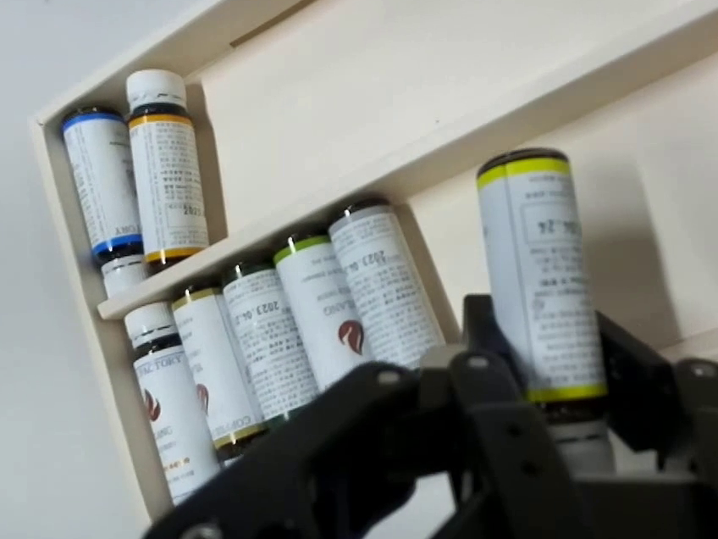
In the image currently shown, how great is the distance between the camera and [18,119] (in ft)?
1.033

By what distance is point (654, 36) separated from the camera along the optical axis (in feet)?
0.578

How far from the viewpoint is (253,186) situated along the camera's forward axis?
0.256 meters

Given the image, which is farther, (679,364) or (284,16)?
(284,16)

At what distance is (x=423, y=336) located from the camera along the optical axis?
202 mm

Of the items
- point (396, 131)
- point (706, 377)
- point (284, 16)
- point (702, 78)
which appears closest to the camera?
point (706, 377)

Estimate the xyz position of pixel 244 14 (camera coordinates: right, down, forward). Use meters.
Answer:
(-0.044, -0.099, 0.248)

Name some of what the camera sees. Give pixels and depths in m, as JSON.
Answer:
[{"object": "white bottle", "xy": [543, 275], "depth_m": 0.142}]

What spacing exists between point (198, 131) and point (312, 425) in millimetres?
191

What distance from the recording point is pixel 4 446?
313 mm

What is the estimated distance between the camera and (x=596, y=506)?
0.085 meters

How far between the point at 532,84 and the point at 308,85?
96 mm

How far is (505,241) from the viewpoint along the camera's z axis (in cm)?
14.8

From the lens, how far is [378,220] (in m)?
0.210

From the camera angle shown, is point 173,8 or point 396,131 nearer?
point 396,131

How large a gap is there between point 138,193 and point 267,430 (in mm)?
103

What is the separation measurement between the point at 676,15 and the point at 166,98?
0.185m

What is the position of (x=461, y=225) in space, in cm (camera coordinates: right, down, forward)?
(3.7, -1.6, 21.9)
